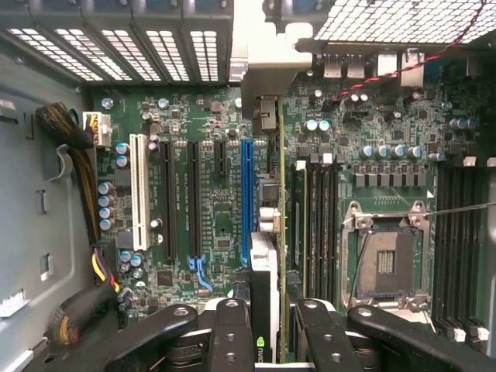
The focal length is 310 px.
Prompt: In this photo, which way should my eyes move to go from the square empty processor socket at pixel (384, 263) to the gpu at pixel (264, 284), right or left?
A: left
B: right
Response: A: left

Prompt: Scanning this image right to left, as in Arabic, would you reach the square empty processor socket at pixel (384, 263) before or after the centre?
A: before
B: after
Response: A: before

